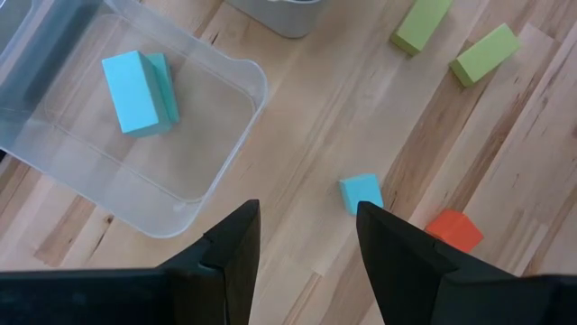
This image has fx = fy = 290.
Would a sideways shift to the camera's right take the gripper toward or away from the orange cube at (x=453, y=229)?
Toward
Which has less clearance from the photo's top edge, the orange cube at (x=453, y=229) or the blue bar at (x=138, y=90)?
The blue bar
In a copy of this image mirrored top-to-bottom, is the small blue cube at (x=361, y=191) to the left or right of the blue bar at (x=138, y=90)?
Right
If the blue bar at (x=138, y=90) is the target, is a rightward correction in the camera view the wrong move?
Yes
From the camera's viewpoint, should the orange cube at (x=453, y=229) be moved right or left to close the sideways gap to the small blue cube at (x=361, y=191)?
Left
